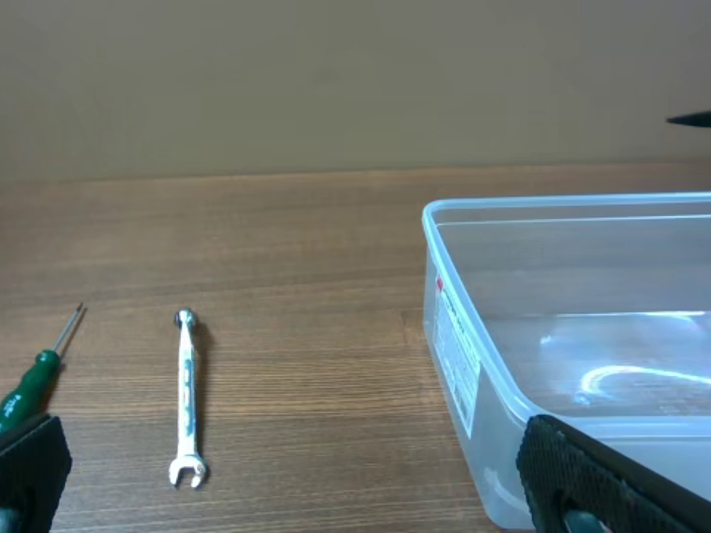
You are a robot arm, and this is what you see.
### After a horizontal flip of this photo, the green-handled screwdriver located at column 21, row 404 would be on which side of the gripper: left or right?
right

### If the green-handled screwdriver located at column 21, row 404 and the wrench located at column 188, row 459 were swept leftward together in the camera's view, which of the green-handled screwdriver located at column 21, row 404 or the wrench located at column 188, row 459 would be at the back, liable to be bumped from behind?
the wrench

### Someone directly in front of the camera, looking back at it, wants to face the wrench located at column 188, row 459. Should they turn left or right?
right

